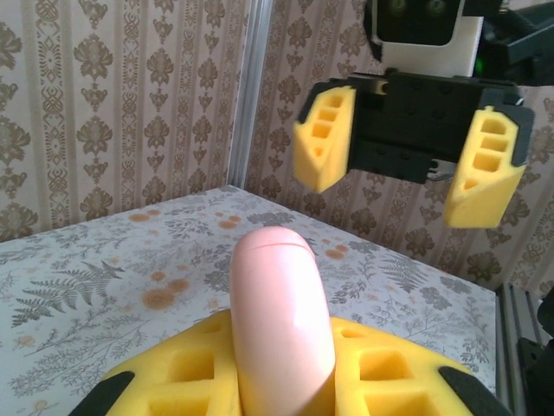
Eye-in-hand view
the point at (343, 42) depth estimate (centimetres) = 77.8
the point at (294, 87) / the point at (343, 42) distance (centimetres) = 16.1
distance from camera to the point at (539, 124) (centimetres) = 62.8
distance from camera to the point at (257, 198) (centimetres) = 92.4
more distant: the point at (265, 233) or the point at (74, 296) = point at (74, 296)
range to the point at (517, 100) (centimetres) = 17.1
